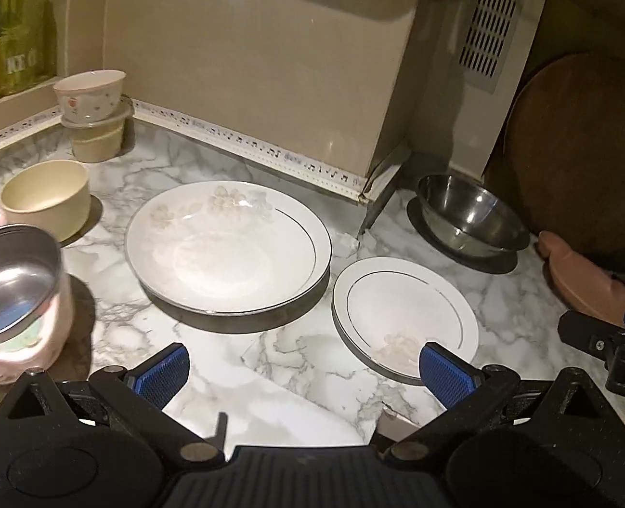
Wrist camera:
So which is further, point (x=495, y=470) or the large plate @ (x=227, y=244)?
the large plate @ (x=227, y=244)

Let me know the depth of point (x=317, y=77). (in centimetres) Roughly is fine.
36cm

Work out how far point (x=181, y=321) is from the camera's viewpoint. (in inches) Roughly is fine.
12in

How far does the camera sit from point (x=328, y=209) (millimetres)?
430mm

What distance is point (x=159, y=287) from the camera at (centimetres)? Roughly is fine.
28cm

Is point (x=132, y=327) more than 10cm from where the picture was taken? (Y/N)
Y

